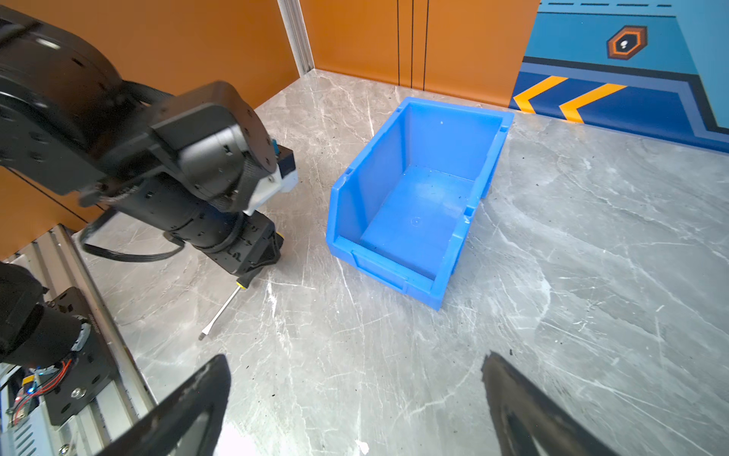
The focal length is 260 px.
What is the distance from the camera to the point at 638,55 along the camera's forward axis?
395mm

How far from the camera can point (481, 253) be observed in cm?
34.2

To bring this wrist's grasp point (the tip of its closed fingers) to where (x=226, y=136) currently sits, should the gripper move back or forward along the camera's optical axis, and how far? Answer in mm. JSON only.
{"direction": "forward", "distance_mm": 80}

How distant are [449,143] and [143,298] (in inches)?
20.33

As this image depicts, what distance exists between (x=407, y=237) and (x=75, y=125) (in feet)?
1.10

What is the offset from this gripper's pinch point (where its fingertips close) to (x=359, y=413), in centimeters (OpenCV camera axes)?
(0.4, 13.4, 16.6)

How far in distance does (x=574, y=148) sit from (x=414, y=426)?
469mm

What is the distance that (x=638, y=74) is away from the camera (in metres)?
0.41

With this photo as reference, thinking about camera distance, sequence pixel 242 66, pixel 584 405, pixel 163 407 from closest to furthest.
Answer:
pixel 163 407
pixel 584 405
pixel 242 66

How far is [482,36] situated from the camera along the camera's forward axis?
505mm

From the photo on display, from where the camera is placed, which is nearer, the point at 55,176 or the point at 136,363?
the point at 55,176

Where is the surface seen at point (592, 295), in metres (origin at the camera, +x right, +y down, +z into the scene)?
(0.270, 0.080, 0.291)

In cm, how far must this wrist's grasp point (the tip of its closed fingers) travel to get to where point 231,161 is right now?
15.2

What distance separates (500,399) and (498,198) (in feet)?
1.20

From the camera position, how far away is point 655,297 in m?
0.28

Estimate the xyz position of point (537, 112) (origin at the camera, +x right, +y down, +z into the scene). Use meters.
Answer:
(0.375, -0.210, 0.526)

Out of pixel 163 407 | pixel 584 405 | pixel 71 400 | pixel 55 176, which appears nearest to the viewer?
pixel 163 407

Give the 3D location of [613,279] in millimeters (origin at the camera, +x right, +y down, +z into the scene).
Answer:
(299, 65, 297)

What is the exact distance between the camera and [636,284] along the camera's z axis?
0.950ft

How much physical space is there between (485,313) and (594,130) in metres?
0.40

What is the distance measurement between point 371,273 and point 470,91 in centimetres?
49.7

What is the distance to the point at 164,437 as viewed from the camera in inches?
2.49

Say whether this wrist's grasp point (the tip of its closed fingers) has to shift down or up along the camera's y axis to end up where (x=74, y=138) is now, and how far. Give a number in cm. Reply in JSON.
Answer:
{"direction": "up", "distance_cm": 9.5}

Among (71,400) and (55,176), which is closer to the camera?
(55,176)

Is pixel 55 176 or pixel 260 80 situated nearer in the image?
pixel 55 176

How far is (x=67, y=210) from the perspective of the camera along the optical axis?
20.71 inches

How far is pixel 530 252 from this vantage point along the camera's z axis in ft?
1.09
